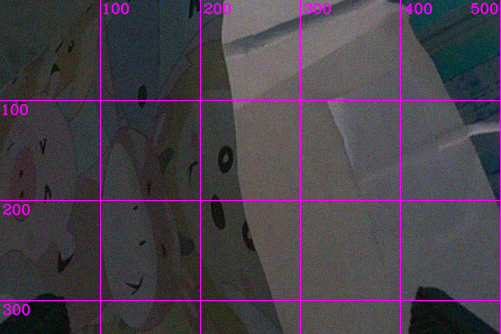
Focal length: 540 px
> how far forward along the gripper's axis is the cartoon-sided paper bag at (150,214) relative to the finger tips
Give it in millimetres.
44 mm
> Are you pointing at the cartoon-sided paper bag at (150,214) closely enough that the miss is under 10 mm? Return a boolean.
False
